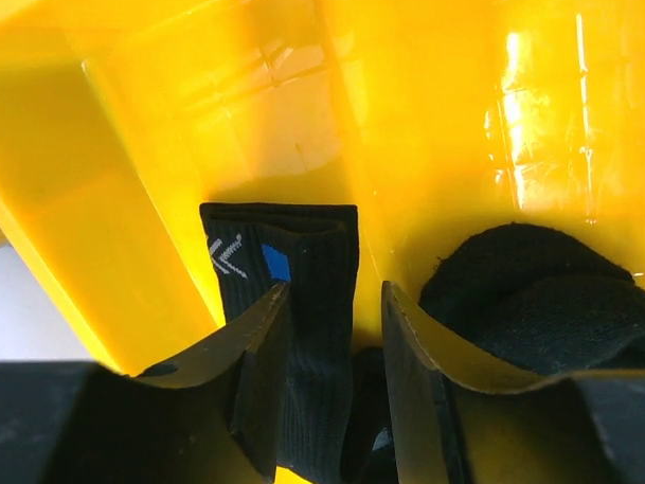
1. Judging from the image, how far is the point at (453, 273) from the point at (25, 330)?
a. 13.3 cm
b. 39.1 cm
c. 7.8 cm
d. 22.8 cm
d
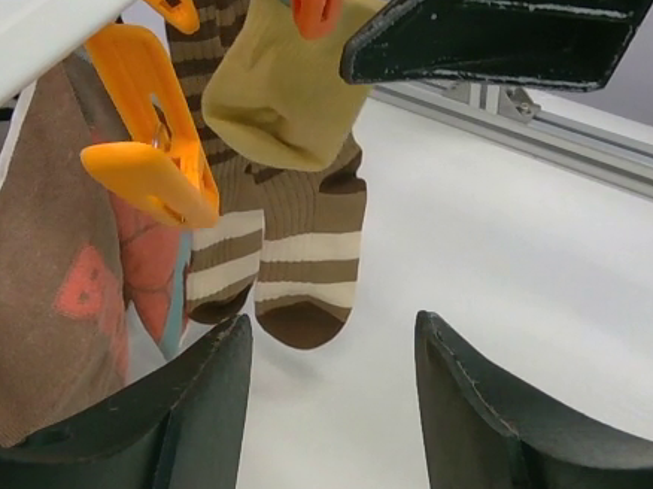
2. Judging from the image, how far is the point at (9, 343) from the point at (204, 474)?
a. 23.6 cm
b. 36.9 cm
a
